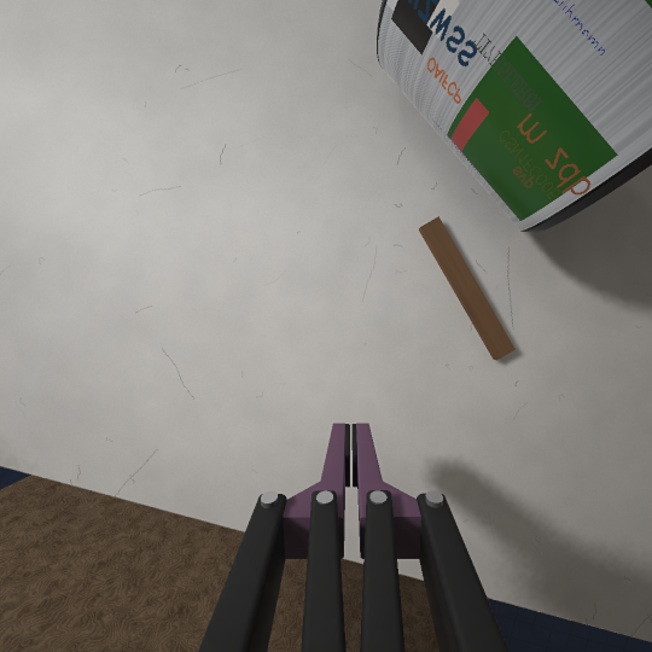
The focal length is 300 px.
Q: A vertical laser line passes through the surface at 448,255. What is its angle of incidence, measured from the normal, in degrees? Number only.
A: 0
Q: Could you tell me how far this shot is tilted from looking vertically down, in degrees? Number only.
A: 5
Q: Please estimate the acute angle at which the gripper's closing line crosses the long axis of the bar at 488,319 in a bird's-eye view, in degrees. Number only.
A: 60
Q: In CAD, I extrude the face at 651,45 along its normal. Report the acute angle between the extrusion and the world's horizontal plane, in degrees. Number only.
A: 84
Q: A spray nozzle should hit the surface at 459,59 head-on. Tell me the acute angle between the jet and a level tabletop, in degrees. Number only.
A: 30
